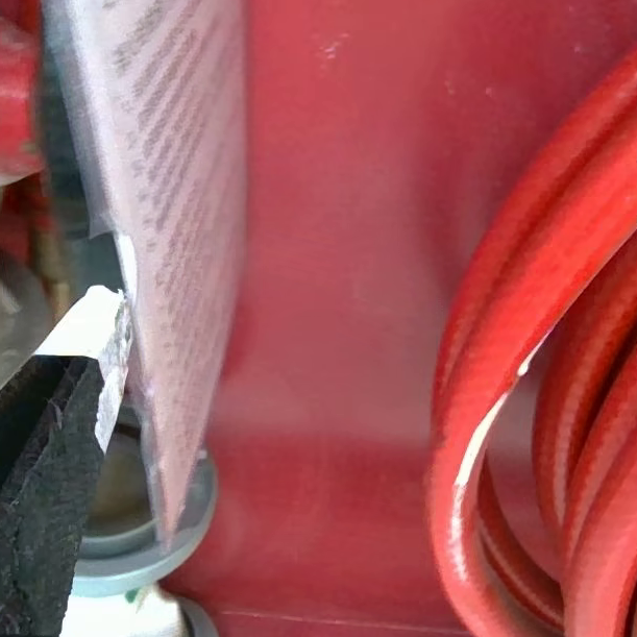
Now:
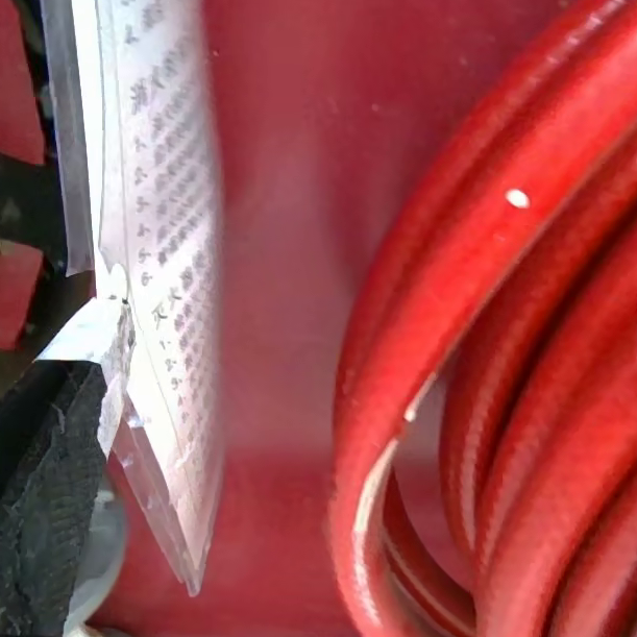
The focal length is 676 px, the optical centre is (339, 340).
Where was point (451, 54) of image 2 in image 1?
[568, 41]
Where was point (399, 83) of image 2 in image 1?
[515, 68]
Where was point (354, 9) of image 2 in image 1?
out of view
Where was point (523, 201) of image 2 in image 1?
out of view
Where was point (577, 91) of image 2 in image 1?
out of view
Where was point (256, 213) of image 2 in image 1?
[366, 188]
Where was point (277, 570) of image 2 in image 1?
[344, 548]
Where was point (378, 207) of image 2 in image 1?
[482, 188]
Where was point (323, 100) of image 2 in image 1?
[441, 82]
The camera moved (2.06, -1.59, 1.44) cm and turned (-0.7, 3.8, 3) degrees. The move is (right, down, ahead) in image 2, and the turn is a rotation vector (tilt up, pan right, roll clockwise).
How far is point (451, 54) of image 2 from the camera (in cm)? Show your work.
Same point in image 1: (568, 41)
Lens distortion: small
Corrected for the turn = (568, 41) rotated by (0.7, -3.8, -3) degrees = (504, 27)
Disparity in x = 504 − 451 = 53 px
Pixels from centre = 504 − 339 = 165 px
Depth = (focal length × move right − pixels from centre × move ahead) ÷ disparity = (676 × 2.06 − 165 × 1.44) ÷ 53 = (1392.56 − 237.6) ÷ 53 = 1154.96 ÷ 53 = 21.8 cm
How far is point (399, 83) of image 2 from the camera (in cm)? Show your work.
Same point in image 1: (515, 68)
Lens distortion: small
Corrected for the turn = (515, 68) rotated by (0.7, -3.8, -3) degrees = (454, 55)
Disparity in x = 454 − 399 = 55 px
Pixels from centre = 454 − 339 = 115 px
Depth = (focal length × move right − pixels from centre × move ahead) ÷ disparity = (676 × 2.06 − 115 × 1.44) ÷ 55 = (1392.56 − 165.6) ÷ 55 = 1226.96 ÷ 55 = 22.3 cm
